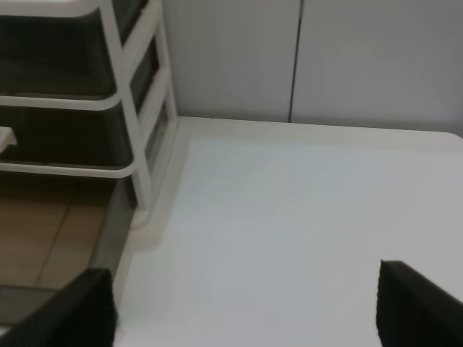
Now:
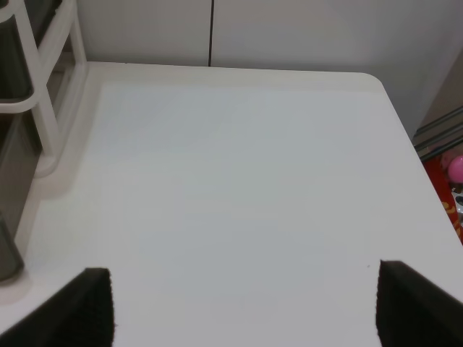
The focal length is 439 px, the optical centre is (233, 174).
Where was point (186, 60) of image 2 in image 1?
[267, 113]
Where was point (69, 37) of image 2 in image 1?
[164, 101]
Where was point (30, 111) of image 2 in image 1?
[130, 175]
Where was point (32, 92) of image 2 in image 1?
[133, 160]
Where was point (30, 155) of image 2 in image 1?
[127, 209]
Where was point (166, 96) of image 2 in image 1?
[247, 151]
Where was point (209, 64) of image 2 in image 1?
[289, 119]
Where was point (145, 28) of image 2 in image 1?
[230, 87]
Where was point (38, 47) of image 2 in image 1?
[138, 115]
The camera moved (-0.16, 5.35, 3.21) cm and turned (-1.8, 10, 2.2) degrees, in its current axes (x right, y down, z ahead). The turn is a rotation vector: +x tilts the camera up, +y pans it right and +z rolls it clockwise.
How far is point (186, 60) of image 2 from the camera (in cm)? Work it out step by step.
Match in image 1: (267, 113)
Lens distortion: small
Without the rotation = (267, 113) rotated by (1.8, -10, -2.2) degrees = (188, 99)
Shift in y = 99 - 60 = 39 px
Pixels from centre = 99 - 174 = -75 px
Depth = (focal length × move down - pixels from centre × move ahead) / shift = (439 × 5.35 - (-75) × 3.21) / 39 = (2348.65 - (-240.75)) / 39 = 2589.4 / 39 = 66.4 cm
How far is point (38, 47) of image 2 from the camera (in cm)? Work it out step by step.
Match in image 1: (138, 115)
Lens distortion: small
Without the rotation = (138, 115) rotated by (1.8, -10, -2.2) degrees = (50, 103)
Shift in y = 103 - 47 = 56 px
Pixels from centre = 103 - 174 = -71 px
Depth = (focal length × move down - pixels from centre × move ahead) / shift = (439 × 5.35 - (-71) × 3.21) / 56 = (2348.65 - (-227.91)) / 56 = 2576.56 / 56 = 46.0 cm
